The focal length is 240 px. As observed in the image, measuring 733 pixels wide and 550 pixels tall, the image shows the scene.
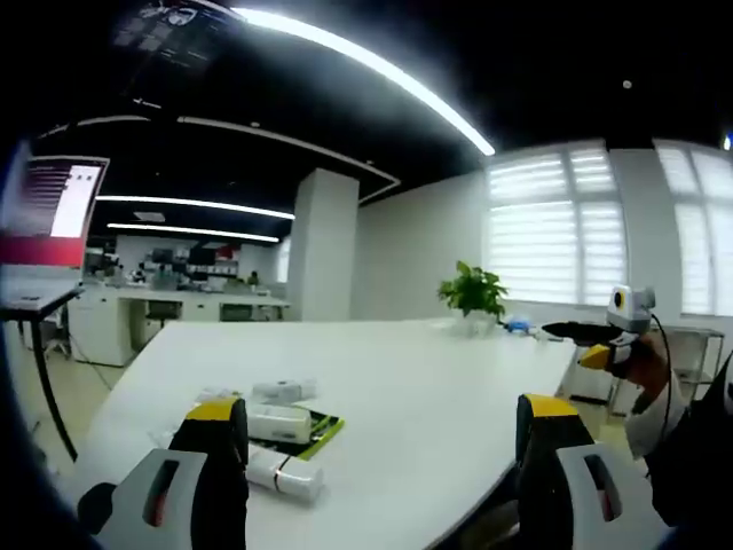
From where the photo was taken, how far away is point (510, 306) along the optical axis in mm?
2298

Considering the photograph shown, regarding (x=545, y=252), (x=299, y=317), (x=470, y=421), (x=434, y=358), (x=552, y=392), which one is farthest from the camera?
(x=299, y=317)

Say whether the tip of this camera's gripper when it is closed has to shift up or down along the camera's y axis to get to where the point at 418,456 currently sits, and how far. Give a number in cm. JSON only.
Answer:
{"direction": "down", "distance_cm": 15.6}

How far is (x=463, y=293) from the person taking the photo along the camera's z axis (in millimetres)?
1127

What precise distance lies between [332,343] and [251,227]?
530.7 centimetres

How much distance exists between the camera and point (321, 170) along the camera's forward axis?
2.94m

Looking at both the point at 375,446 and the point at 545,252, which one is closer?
the point at 375,446

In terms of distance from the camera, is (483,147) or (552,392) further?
(483,147)

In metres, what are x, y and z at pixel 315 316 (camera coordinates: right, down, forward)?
(-0.782, 0.342, 2.967)

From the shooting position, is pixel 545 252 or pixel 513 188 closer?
pixel 545 252

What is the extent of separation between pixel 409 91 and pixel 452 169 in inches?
65.49

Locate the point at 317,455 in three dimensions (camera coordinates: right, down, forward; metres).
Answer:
(-0.072, 0.198, 0.234)

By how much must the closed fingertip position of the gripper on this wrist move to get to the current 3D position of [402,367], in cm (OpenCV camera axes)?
(6.9, 15.7, 50.2)

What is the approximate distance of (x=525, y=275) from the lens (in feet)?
7.21

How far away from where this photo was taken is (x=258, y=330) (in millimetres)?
920

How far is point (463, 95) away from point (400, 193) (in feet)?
6.79

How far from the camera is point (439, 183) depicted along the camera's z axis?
3.07 metres

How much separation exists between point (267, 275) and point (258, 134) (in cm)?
356.4

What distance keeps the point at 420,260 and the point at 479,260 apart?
2.856ft

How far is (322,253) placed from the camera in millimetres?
3002

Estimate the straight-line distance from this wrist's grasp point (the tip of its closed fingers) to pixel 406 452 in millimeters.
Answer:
205

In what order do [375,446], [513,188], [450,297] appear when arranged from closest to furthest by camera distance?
1. [375,446]
2. [450,297]
3. [513,188]

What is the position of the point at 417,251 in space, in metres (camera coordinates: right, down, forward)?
(0.549, -0.528, 3.322)

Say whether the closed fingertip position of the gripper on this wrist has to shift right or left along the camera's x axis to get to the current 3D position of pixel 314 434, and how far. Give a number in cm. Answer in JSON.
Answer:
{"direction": "left", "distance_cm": 8.2}

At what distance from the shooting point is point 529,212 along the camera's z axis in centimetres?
214.7

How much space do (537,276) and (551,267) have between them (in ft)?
0.59

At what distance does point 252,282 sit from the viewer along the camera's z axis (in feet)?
15.92
